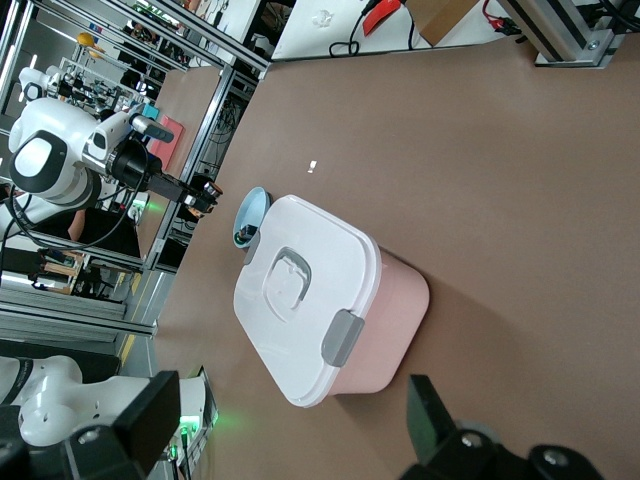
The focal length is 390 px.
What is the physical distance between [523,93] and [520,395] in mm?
394

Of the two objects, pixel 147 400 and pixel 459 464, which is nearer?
pixel 459 464

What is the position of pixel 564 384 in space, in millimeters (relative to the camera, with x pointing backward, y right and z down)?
(-389, 246, 145)

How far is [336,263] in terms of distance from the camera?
0.496 metres

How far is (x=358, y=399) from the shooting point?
1.966ft

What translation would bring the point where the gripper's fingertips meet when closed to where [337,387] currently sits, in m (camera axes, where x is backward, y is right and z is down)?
(-0.320, 0.030, 0.123)

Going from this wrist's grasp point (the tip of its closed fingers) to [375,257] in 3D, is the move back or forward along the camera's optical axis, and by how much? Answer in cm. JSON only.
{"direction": "forward", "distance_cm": 29.1}

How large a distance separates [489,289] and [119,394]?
2.738 feet

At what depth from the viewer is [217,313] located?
1.129 metres

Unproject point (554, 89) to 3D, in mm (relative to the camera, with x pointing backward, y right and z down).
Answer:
(-496, 300, -197)

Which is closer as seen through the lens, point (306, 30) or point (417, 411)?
point (417, 411)

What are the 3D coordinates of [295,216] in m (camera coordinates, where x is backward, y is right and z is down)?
(-0.618, -0.043, -0.040)

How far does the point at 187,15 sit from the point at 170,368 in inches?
46.58

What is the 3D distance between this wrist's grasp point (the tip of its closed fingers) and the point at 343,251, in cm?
33.3

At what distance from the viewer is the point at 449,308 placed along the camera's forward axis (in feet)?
1.712

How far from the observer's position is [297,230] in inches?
23.61

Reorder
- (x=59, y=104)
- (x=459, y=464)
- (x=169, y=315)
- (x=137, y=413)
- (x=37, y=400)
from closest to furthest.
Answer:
(x=459, y=464) → (x=137, y=413) → (x=59, y=104) → (x=37, y=400) → (x=169, y=315)

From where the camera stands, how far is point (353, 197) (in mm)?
771

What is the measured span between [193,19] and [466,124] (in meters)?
1.102

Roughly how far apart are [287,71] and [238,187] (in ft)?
1.366

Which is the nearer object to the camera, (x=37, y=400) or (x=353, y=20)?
(x=37, y=400)

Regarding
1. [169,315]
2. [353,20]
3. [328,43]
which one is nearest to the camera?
[353,20]

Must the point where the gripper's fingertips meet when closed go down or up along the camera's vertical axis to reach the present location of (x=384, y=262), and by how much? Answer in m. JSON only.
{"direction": "up", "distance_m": 0.033}

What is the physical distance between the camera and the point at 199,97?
7.425ft

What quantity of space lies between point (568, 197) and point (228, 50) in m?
1.287

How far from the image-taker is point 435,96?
2.202 feet

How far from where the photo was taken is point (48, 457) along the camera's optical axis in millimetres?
105
